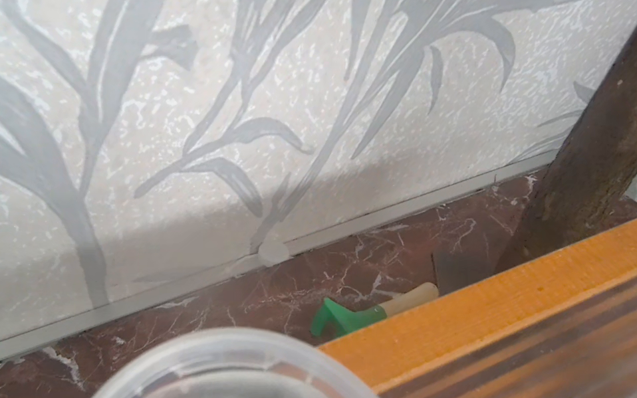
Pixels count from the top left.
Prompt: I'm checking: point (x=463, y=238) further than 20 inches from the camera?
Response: Yes

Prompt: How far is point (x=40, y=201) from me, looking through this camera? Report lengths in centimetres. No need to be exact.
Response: Around 36 centimetres.

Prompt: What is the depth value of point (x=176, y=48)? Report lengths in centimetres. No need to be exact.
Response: Point (x=176, y=48) sits about 36 centimetres away.

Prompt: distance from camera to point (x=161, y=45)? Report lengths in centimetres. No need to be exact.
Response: Close to 35 centimetres.

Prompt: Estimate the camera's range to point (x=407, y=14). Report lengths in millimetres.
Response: Somewhere near 495 millimetres.

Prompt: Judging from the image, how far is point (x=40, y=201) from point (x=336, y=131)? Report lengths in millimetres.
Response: About 331 millimetres, straight-line.

